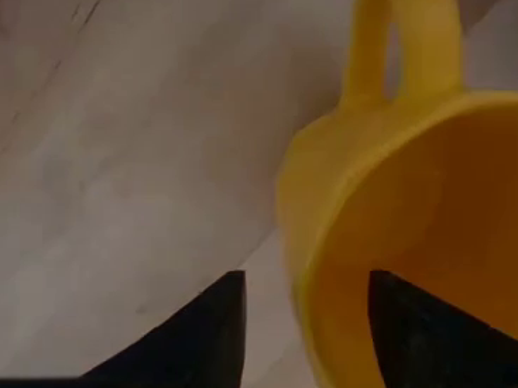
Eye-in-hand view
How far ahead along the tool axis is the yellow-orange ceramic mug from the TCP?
2 in
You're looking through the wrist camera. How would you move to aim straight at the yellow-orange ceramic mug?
2 in right, 0 in up
